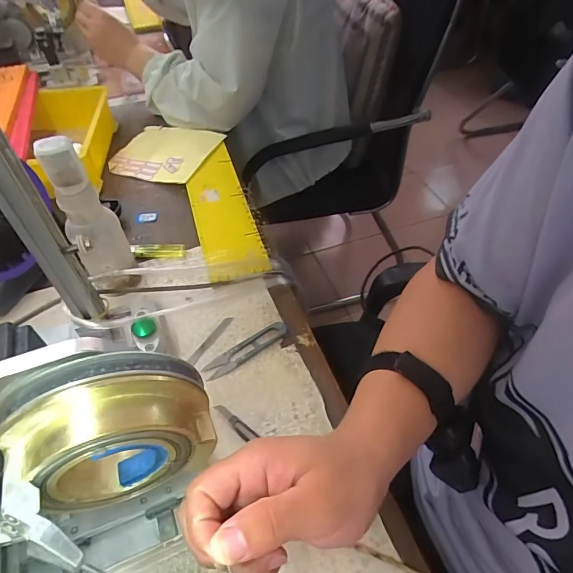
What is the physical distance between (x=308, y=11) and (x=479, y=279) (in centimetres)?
66.1

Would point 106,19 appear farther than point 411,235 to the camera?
No

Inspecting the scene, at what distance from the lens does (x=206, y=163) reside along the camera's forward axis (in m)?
0.67

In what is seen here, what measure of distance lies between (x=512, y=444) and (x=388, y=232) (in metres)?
1.27

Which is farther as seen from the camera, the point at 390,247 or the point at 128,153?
the point at 390,247

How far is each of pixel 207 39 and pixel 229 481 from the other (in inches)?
26.23

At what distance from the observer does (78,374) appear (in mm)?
219

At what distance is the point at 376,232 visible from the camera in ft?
4.99

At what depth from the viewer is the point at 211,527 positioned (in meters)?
0.23

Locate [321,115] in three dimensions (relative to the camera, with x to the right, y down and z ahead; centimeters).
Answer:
(8.0, -39.5, 95.9)

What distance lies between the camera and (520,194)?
313 mm

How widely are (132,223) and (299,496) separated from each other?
18.98 inches

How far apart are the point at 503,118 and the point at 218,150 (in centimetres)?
175.2

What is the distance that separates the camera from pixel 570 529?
0.936 feet

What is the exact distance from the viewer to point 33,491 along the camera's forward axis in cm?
20.9

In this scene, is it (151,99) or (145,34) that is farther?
(145,34)

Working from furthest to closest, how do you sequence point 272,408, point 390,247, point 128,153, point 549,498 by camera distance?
point 390,247
point 128,153
point 272,408
point 549,498

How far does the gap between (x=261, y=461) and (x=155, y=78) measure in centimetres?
72.9

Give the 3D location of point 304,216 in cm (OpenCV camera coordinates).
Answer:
(4.4, -17.5, 103.2)

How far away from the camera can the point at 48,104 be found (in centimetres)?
72.8

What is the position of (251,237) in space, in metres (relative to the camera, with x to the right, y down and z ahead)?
(-0.047, -0.066, 0.562)

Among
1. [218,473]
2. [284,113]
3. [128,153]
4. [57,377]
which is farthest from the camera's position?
[284,113]

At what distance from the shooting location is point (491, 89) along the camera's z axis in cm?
178.7
